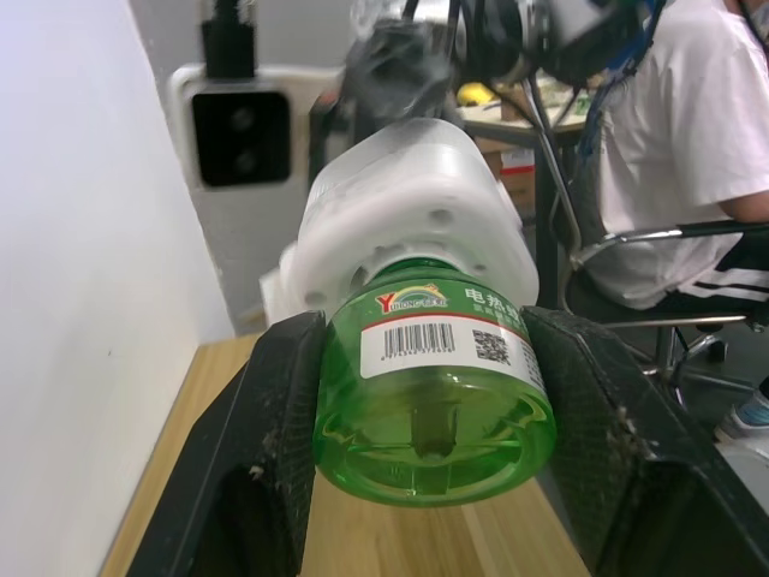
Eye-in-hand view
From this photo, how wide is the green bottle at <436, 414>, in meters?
About 0.036 meters
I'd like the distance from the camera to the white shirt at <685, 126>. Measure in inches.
About 30.8 inches
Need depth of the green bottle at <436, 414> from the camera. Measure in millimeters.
About 72 millimeters
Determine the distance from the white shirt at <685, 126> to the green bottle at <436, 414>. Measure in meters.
About 0.921 meters
